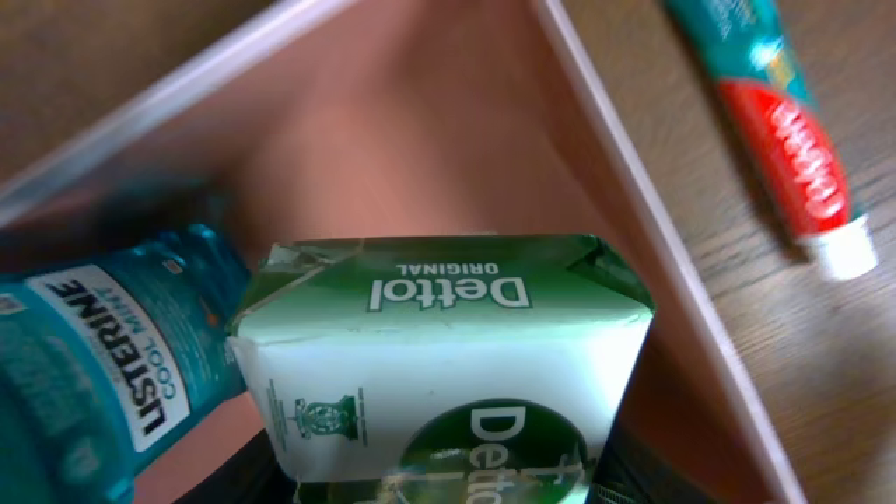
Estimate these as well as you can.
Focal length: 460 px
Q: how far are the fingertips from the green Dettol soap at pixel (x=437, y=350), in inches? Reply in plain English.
1.9 inches, roughly.
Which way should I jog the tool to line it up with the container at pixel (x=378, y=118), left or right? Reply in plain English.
For the container at pixel (x=378, y=118), it's left.
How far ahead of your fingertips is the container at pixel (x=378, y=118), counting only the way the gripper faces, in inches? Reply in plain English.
5.5 inches more.
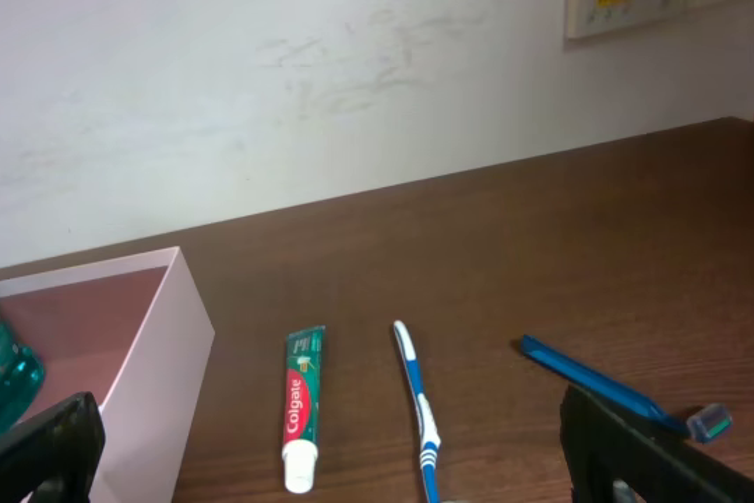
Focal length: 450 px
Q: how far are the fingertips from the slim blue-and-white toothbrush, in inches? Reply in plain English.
7.6 inches, roughly.
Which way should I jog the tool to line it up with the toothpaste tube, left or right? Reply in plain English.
For the toothpaste tube, it's left.
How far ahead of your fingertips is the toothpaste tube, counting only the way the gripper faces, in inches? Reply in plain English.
8.8 inches more.
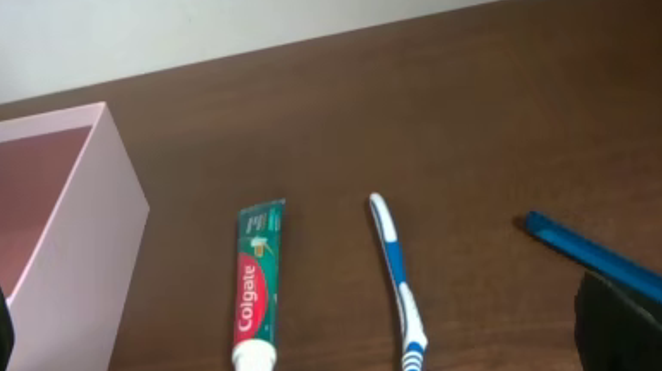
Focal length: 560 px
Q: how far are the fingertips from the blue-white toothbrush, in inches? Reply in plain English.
7.6 inches, roughly.
